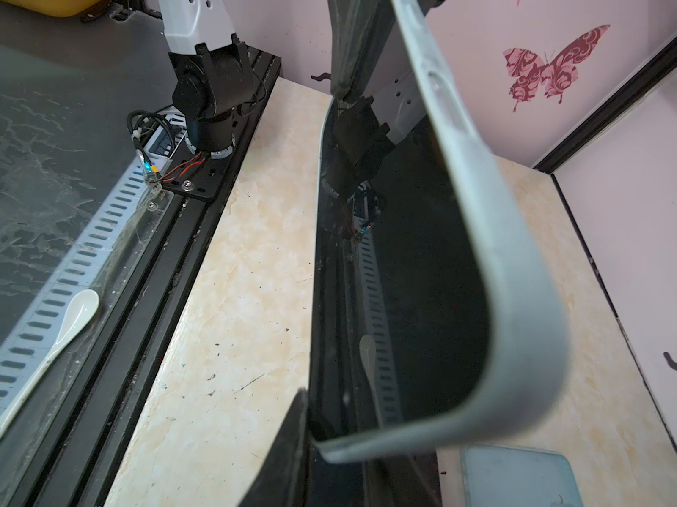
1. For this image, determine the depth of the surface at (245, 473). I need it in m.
0.270 metres.
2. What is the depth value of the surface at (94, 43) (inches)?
18.7 inches.
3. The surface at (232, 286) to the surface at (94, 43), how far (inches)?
19.4 inches.
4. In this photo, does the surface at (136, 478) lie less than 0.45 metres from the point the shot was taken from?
Yes.
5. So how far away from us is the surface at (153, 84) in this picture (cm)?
47.2 centimetres.
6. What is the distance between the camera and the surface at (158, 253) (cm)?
35.0 centimetres.
